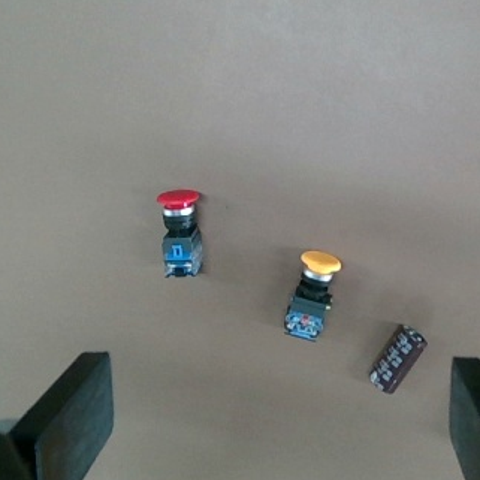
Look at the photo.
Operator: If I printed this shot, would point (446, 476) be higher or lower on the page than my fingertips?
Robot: In the shot, point (446, 476) appears lower than the fingertips.
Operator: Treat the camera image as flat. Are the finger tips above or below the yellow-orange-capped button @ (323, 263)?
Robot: The finger tips appear below the yellow-orange-capped button @ (323, 263) in the camera image.
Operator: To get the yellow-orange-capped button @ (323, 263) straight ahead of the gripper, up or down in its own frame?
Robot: Shift down.
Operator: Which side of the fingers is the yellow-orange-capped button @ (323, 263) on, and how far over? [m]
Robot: Roughly 0.013 m right.
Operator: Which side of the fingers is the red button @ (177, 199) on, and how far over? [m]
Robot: Roughly 0.122 m left.
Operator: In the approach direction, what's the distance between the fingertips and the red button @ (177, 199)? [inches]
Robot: Around 14.7 in to go.
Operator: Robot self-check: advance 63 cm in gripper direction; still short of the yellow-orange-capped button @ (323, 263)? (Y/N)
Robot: N
